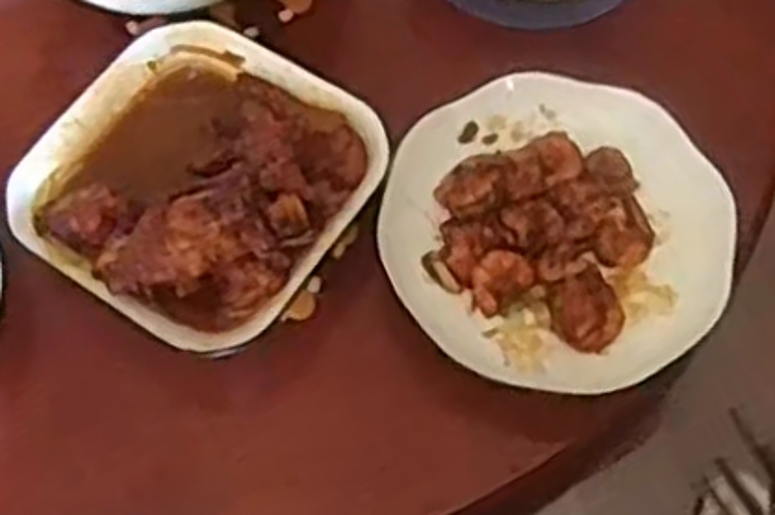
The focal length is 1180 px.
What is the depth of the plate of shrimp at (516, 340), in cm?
64.7
